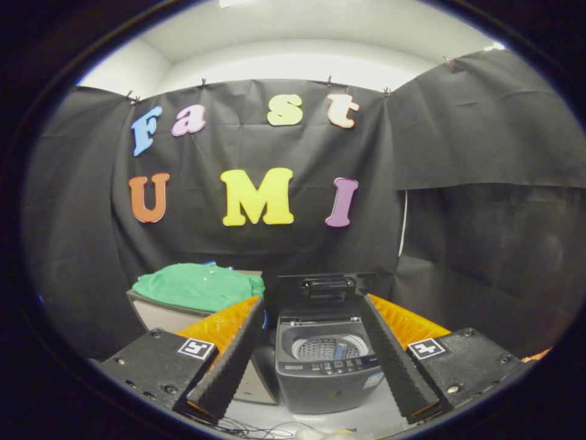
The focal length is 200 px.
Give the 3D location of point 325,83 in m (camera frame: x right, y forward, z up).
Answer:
(0.159, 0.880, 0.936)

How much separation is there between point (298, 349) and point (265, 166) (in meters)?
0.934

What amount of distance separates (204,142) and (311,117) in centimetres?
58.2

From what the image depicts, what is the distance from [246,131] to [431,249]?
3.680 ft

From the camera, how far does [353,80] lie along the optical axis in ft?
2.865

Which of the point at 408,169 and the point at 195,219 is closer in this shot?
the point at 408,169

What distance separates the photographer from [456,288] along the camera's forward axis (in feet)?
1.798

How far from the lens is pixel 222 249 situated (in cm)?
97.7

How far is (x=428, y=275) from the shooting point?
72.7 cm

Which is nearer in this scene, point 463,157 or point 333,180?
point 463,157

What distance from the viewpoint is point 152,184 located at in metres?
0.872

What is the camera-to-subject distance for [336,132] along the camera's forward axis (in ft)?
3.032

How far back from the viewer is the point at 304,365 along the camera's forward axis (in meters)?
0.420

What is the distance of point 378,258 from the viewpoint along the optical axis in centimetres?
99.5

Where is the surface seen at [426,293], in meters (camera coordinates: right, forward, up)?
(0.624, 0.709, -0.405)

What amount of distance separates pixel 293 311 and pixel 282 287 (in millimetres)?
140

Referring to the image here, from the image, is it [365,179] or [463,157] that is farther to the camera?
[365,179]
